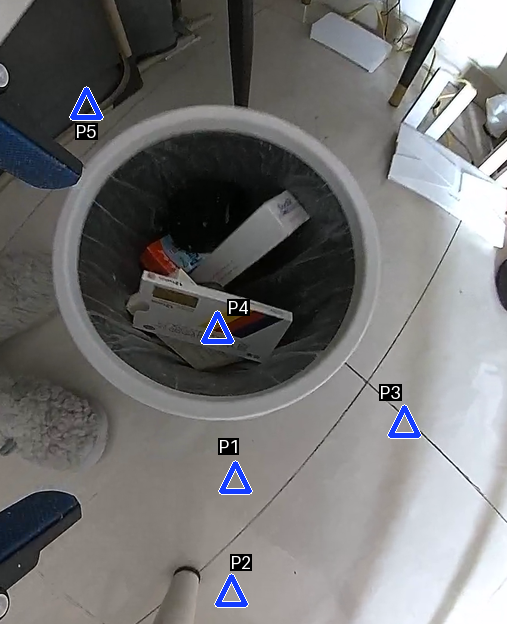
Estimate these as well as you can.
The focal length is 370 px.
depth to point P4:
33 centimetres.
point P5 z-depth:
52 centimetres.
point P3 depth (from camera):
49 centimetres.
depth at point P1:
46 centimetres.
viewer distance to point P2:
43 centimetres.
